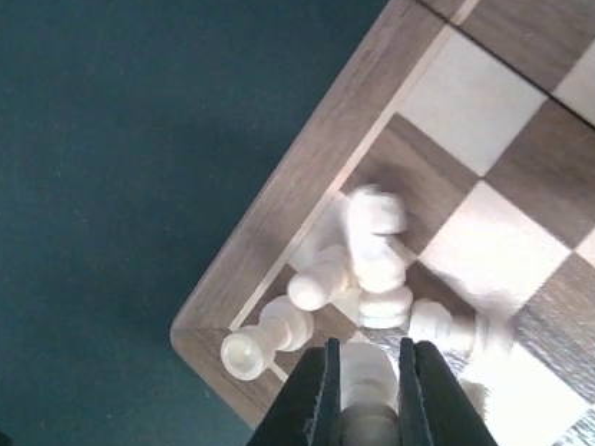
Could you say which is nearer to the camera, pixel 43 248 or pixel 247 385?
pixel 247 385

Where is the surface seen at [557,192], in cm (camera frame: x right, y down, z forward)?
(6.8, -0.8, 14.2)

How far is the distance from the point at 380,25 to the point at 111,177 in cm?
13.6

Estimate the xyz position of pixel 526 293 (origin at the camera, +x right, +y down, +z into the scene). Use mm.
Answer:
(63, 19, 149)

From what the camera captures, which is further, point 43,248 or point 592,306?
point 43,248

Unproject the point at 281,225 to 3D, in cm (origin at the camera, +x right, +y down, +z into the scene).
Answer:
(-0.5, 0.1, 18.0)

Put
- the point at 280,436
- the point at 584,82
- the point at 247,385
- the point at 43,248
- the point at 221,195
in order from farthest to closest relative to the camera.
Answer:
the point at 43,248 → the point at 221,195 → the point at 247,385 → the point at 584,82 → the point at 280,436

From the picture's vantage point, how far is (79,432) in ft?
0.885

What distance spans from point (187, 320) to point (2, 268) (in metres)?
0.125

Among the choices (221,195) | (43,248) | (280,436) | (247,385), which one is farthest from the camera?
(43,248)

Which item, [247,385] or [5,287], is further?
[5,287]

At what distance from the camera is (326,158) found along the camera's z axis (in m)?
0.169

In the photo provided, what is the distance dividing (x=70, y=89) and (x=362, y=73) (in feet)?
0.465

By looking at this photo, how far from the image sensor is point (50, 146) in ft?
0.828

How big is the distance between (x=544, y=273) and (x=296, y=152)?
3.15 inches

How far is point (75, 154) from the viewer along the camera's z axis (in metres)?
0.247

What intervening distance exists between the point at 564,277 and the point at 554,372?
27 mm

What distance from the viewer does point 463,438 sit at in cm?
6.2

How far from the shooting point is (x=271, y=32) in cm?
19.8

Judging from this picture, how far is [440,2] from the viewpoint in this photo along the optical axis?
5.77 inches

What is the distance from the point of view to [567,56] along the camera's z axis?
0.443 ft

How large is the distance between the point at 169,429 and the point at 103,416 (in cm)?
3.5

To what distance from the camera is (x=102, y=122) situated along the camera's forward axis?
238 millimetres
